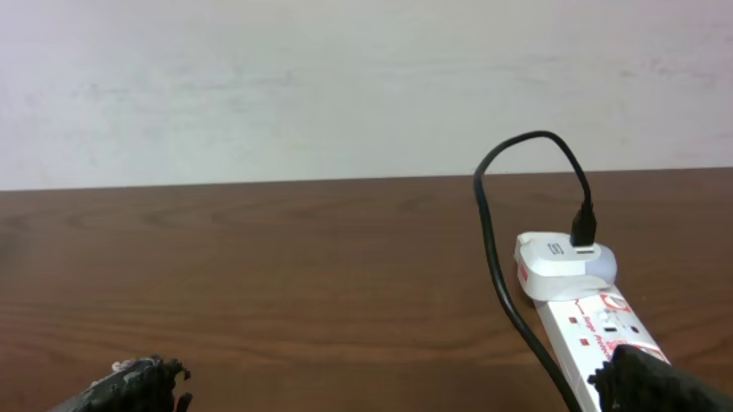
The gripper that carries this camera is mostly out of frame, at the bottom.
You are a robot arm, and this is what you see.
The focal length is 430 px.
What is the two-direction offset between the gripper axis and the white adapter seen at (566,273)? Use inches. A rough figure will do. right: 6 inches / down: 4 inches
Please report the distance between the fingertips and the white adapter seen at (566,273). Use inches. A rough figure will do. 11 inches
